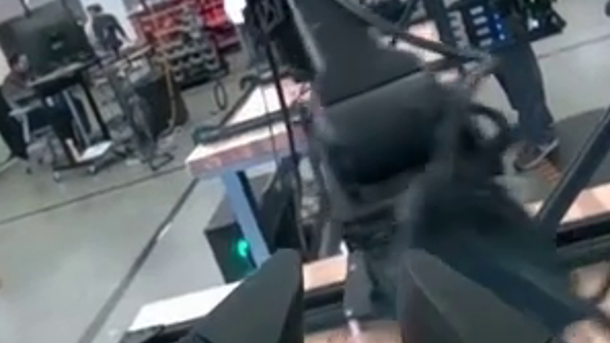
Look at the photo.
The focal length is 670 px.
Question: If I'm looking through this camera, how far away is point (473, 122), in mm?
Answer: ~324 mm.

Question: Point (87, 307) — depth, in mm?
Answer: ~3689 mm.

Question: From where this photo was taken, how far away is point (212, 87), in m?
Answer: ~5.820 m.

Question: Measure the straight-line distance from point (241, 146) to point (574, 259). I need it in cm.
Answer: ~133.3 cm.

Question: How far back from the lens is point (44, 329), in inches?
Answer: ~142.8 in.

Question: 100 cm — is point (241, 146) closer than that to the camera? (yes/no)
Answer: No.

